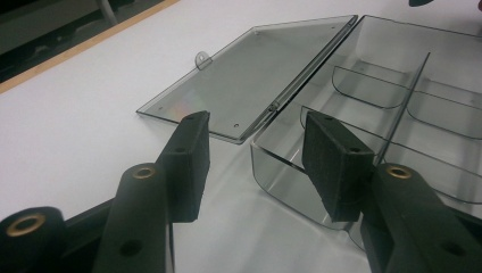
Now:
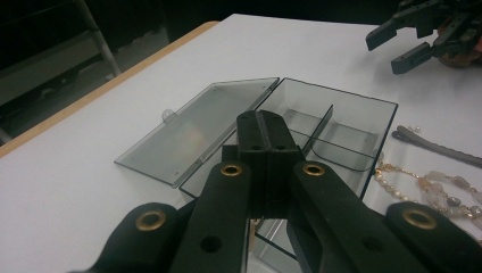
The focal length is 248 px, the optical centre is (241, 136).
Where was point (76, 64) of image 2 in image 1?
[73, 20]
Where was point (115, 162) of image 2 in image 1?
[138, 111]
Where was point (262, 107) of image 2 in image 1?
[338, 51]
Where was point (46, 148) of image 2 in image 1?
[45, 92]
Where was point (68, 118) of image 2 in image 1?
[73, 60]
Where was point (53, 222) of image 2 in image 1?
[60, 184]
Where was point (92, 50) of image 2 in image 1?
[90, 6]
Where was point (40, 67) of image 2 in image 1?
[32, 20]
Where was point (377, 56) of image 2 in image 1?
[458, 6]
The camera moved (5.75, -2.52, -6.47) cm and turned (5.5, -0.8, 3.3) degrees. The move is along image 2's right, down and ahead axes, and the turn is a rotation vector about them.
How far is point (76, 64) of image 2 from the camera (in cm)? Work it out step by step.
Match in image 1: (73, 20)
Lens distortion: small
With the camera's turn undone = (73, 20) rotated by (-5.5, 0.8, -3.3) degrees = (79, 58)
Disparity in y = 58 - 64 = -6 px, too small to triangulate
Depth ≈ 170.5 cm
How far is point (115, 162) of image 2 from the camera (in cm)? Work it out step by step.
Match in image 1: (138, 111)
Lens distortion: small
With the camera's turn undone = (138, 111) rotated by (-5.5, 0.8, -3.3) degrees = (142, 141)
Disparity in x = 142 - 115 = 27 px
Pixels from centre = 142 - 241 = -99 px
Depth = (focal length · move right - pixels from centre · move ahead) / disparity = (248 · 5.75 - (-99) · (-6.47)) / 27 = (1426 - 640.53) / 27 = 785.47 / 27 = 29.1 cm
